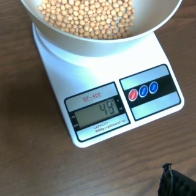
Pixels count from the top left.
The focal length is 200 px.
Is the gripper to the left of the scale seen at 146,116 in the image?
Yes.
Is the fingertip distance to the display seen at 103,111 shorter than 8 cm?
No.
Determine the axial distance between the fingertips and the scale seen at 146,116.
0.145 m.
